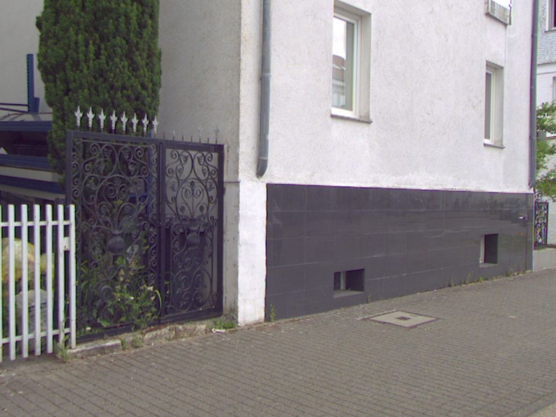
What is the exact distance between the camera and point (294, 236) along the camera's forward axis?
6948 millimetres

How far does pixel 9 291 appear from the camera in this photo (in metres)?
4.97

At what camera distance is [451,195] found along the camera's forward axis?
396 inches

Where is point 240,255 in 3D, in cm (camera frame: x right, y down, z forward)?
(-41, 48, 637)

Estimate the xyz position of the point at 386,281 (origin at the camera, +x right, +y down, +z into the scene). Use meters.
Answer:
(1.46, 0.96, 8.59)

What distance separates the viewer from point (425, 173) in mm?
9420

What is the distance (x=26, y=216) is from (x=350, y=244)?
446 cm

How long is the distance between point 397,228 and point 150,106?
3.93 meters

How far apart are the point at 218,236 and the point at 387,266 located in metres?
2.99

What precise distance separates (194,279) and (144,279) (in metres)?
0.54

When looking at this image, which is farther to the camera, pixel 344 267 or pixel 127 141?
pixel 344 267

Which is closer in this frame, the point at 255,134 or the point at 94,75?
the point at 94,75

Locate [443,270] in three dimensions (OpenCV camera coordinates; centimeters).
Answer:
(252, 93, 990)

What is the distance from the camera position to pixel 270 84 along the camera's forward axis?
252 inches

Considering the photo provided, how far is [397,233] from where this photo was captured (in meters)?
8.76

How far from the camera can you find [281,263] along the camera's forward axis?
680cm

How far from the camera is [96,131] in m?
5.27

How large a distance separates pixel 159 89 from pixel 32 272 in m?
2.21

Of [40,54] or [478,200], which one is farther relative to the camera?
[478,200]

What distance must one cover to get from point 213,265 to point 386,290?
9.80 ft

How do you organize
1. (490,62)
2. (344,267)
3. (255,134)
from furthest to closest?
(490,62)
(344,267)
(255,134)

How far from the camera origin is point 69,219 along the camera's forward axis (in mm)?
5829

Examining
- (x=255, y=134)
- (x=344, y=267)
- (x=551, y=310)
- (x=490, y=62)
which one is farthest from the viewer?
(x=490, y=62)
